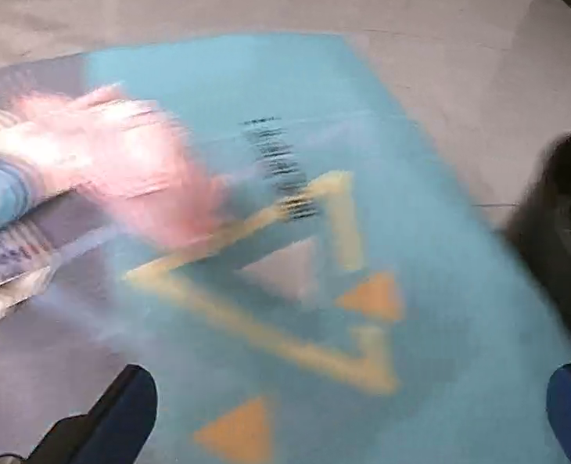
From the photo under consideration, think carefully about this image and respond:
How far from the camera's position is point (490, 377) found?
0.226 metres

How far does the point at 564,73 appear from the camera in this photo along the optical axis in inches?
48.11

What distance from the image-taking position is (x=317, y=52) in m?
0.382

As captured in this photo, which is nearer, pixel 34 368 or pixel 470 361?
pixel 34 368

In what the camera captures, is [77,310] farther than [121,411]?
Yes

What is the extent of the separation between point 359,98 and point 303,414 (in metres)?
0.239

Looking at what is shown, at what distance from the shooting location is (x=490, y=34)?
127.1 cm

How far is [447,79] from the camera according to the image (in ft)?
3.379

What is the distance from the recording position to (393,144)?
32.4cm

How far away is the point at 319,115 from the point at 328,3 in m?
1.004

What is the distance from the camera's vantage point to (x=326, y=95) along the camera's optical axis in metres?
0.347

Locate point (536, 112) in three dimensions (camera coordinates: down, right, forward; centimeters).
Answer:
(-29.5, 59.8, 102.4)

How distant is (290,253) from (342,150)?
0.301 ft

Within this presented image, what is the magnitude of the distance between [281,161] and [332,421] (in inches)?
6.35

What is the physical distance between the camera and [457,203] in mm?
300

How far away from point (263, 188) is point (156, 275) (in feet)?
0.278

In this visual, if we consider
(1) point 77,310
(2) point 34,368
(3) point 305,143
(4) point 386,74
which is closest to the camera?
(2) point 34,368

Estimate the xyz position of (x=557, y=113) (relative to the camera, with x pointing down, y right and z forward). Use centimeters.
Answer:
(-30.8, 67.9, 105.2)

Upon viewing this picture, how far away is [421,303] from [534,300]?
0.077 metres

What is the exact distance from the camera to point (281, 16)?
109.7cm

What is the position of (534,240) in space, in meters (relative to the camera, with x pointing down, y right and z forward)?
(0.005, 0.159, 0.279)

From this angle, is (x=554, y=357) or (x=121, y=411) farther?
(x=554, y=357)

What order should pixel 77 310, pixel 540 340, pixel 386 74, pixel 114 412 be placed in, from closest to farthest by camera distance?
pixel 114 412, pixel 77 310, pixel 540 340, pixel 386 74
